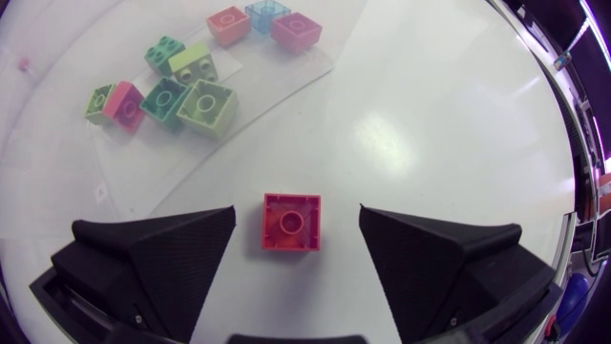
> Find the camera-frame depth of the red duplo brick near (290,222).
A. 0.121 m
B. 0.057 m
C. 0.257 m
A
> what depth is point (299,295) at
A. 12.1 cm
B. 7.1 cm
A
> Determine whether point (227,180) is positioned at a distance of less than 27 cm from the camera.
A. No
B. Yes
B
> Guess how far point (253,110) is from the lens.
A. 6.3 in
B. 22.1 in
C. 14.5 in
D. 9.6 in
A
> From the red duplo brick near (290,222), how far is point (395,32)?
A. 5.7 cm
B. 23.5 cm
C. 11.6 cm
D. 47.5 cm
B
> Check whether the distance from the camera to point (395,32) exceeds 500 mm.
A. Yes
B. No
B
